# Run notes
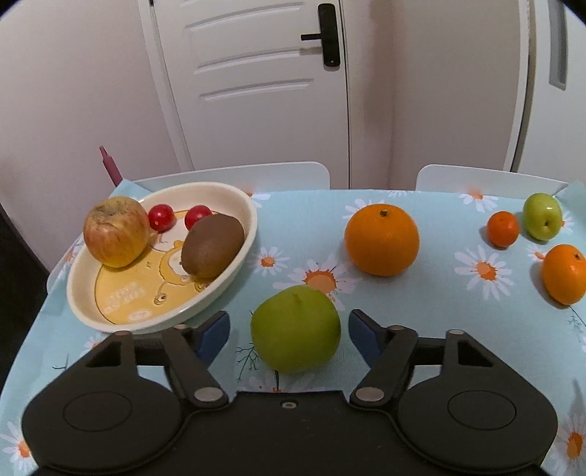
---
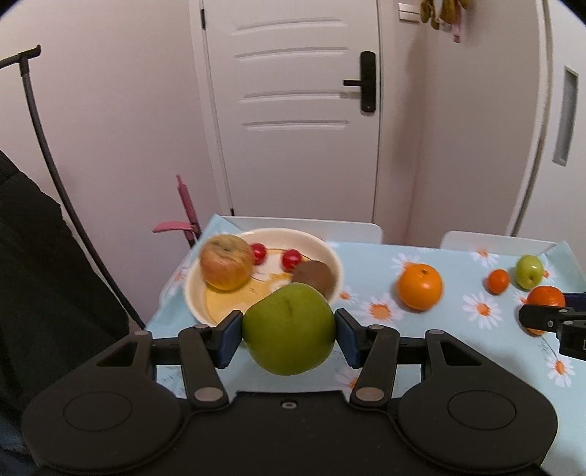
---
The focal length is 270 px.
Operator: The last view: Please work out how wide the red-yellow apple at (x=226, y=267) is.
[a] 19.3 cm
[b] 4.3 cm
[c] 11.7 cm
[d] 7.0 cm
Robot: [d]
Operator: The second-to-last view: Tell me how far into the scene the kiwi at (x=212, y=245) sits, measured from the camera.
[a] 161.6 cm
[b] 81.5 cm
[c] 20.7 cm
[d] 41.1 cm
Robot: [c]
